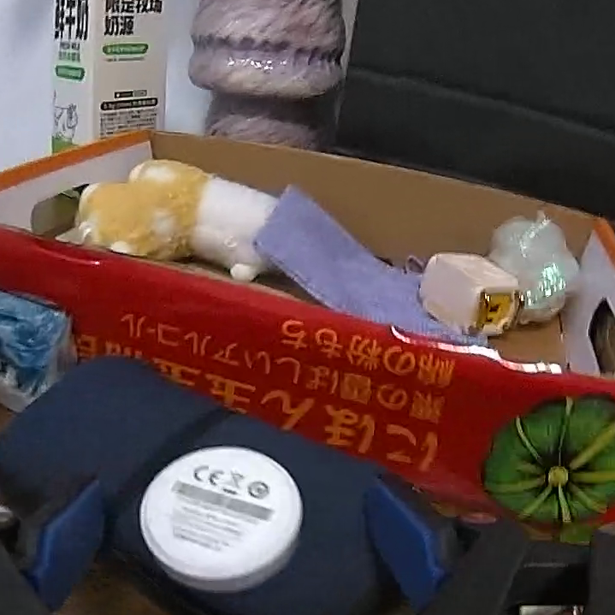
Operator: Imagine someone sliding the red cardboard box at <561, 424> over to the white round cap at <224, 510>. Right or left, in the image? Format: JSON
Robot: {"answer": "left"}
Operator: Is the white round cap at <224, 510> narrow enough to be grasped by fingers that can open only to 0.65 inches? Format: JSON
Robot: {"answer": false}
